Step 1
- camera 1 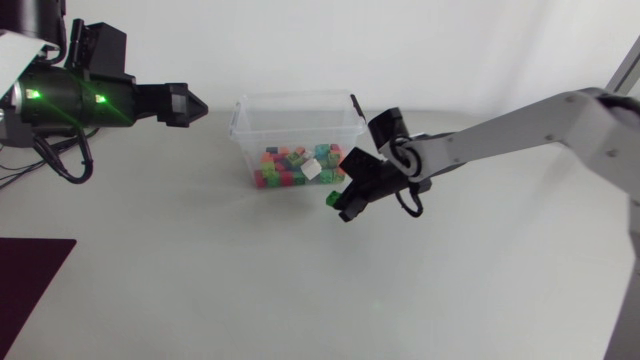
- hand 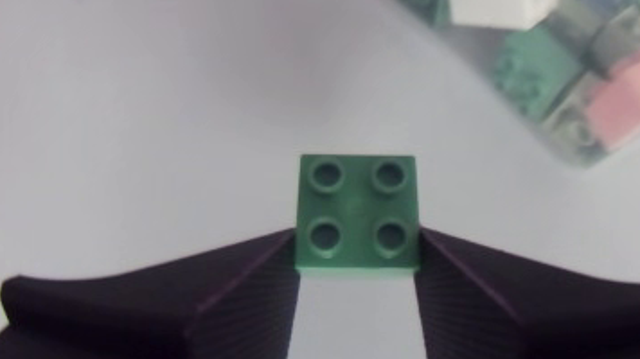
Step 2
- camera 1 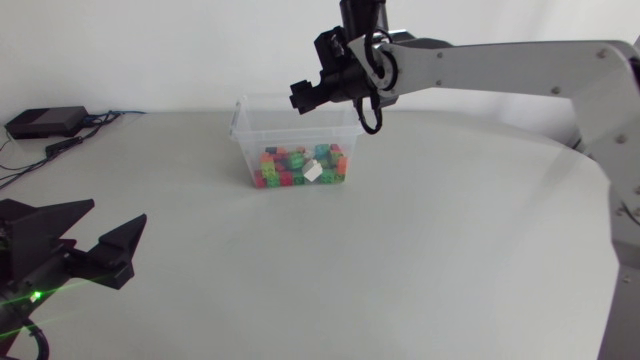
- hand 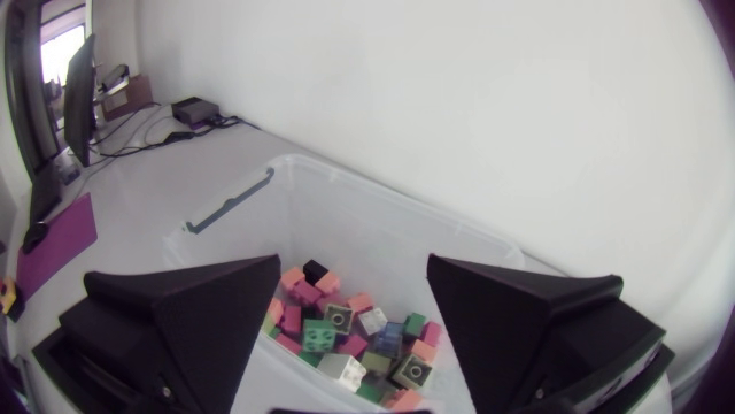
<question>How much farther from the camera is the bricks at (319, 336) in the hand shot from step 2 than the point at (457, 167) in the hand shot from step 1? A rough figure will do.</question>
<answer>9 cm</answer>
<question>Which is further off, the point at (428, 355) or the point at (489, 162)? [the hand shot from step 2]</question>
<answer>the point at (489, 162)</answer>
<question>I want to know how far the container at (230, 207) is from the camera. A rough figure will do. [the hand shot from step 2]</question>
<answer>about 24 cm</answer>
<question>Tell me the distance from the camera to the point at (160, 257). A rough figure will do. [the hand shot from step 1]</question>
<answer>about 15 cm</answer>
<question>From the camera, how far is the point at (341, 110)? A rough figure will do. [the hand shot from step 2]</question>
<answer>about 57 cm</answer>
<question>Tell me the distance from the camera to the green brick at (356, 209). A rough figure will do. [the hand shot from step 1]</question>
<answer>about 10 cm</answer>
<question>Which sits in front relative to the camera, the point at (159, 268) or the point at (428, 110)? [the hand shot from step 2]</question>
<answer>the point at (159, 268)</answer>
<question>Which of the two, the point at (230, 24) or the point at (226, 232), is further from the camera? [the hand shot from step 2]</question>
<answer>the point at (230, 24)</answer>
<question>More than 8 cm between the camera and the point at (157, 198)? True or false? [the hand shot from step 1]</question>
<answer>true</answer>
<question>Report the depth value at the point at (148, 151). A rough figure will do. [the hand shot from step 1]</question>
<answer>about 17 cm</answer>
